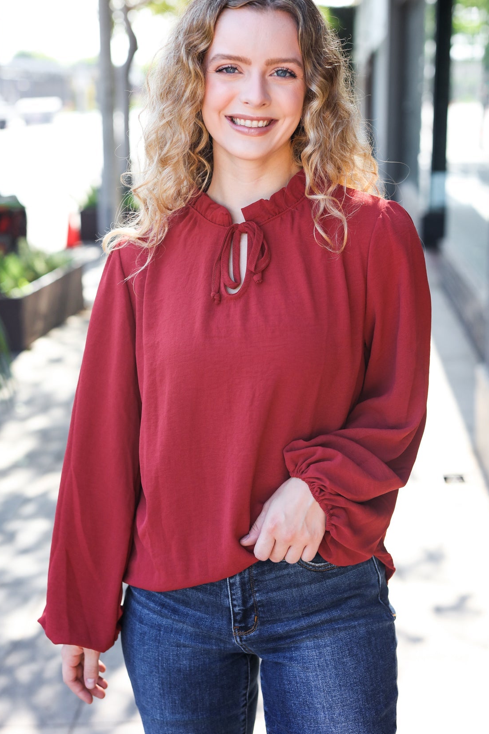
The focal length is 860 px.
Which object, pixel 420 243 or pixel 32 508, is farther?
pixel 32 508

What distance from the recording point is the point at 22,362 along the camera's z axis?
24.6 ft

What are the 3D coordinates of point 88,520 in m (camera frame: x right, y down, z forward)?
(-0.33, 0.32, 1.82)

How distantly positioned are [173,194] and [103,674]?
225 cm

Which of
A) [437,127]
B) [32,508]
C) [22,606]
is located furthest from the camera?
[437,127]

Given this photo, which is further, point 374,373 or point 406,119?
point 406,119

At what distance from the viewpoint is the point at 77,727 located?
3.02 meters

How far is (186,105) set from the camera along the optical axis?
5.96 ft

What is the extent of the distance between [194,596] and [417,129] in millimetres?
13037

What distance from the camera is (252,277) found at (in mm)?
1663

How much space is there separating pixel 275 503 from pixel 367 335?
378mm

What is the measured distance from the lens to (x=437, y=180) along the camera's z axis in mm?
12059

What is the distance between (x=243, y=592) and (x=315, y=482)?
0.87 feet

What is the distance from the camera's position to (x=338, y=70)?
1.78 metres

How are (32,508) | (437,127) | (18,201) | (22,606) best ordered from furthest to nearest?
(437,127), (18,201), (32,508), (22,606)

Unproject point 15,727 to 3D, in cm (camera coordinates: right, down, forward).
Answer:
(-80, 126, 302)

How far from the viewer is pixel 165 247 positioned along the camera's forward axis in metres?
1.79

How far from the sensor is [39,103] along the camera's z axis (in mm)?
70268

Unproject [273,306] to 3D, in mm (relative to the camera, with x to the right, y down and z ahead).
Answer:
(56, -115, 1643)

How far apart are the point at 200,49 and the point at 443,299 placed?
8047mm

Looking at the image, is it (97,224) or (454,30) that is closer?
(454,30)

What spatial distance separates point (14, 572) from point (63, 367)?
3.46 meters

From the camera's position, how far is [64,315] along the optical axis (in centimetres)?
885
